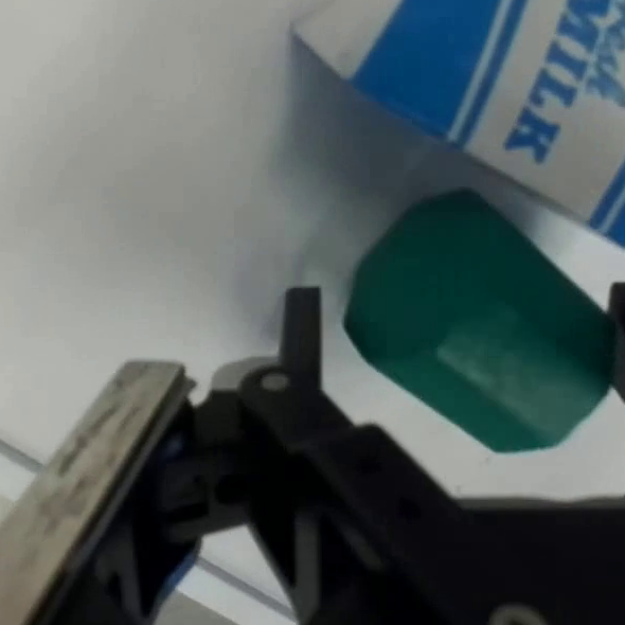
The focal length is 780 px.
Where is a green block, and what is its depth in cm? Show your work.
Pixel: (478, 324)
Opposite edges: (379, 237), (582, 422)
Size in pixels = sqrt((582 - 379)^2 + (422 - 237)^2) = 275 px
Physical size: about 5.5 cm
Distance from the camera = focal length * physical size / size in pixels = 780 * 5.5 / 275 = 15.6 cm
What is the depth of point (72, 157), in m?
0.146
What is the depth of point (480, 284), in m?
0.147
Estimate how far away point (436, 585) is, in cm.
7.2
